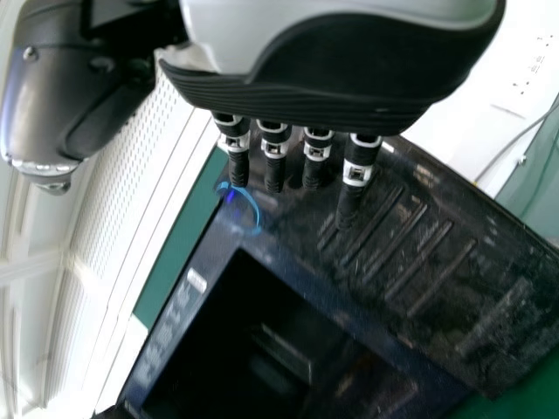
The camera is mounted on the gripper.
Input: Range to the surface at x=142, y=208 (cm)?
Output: About 86.0 cm
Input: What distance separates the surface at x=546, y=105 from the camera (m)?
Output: About 0.459 m
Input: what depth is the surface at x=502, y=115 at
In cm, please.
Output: About 49.9 cm
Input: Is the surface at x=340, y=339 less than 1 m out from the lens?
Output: Yes
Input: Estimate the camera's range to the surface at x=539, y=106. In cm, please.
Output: About 46.5 cm
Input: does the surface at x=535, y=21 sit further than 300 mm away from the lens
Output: Yes
